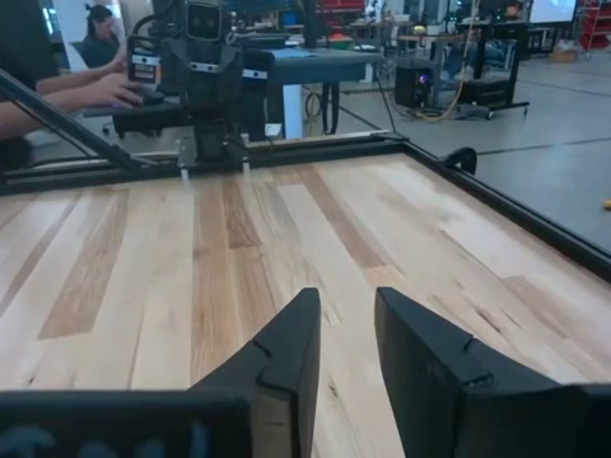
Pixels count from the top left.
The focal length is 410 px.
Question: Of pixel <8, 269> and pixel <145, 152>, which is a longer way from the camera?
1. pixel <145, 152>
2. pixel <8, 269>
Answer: 1

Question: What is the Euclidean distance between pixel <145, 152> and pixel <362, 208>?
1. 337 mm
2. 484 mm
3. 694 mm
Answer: 2

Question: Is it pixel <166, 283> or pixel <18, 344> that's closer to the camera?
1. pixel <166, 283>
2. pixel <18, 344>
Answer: 2

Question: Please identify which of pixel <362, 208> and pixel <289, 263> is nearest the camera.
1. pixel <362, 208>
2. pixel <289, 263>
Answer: 2

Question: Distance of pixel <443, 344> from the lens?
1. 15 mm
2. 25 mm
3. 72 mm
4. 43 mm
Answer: 3

